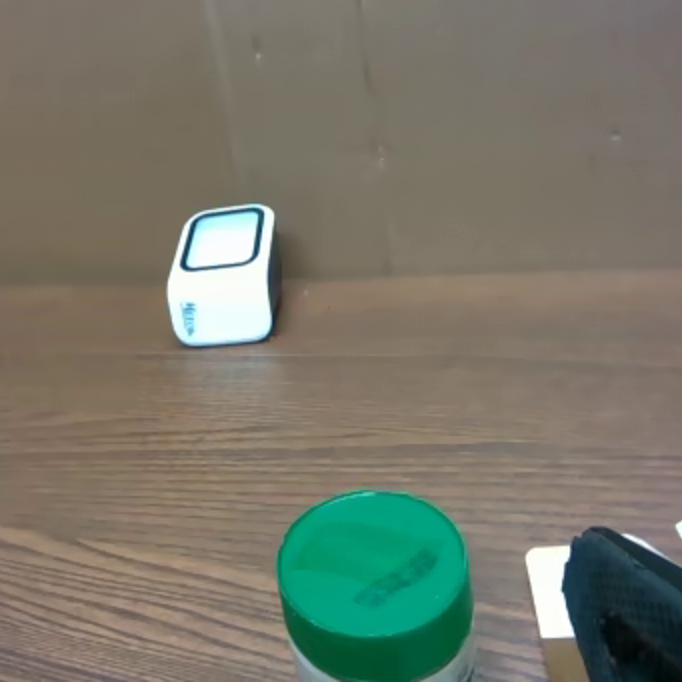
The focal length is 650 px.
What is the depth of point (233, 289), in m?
0.54
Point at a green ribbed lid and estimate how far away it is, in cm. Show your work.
Position in the image: (375, 571)
Edges: (281, 587), (469, 587)
Size in the image = 469 − 281 = 188 px
Real size ≈ 6.1 cm
Depth = focal length × real size / size in the image = 650 × 6.1 / 188 = 21.1 cm
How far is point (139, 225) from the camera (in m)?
0.73
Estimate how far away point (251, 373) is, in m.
0.52
